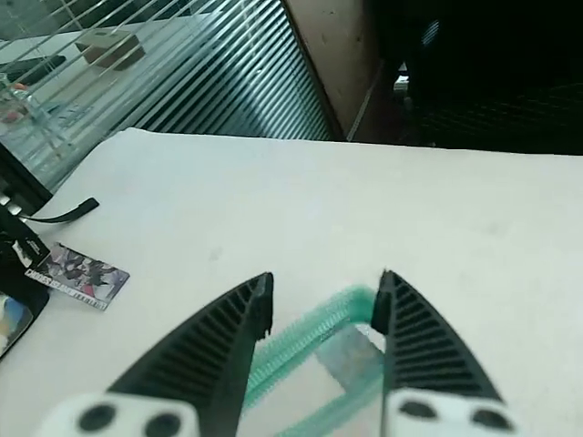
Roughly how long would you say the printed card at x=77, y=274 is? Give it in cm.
9.8 cm.
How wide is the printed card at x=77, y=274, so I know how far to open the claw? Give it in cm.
4.8 cm.
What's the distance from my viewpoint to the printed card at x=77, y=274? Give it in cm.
47.5 cm.
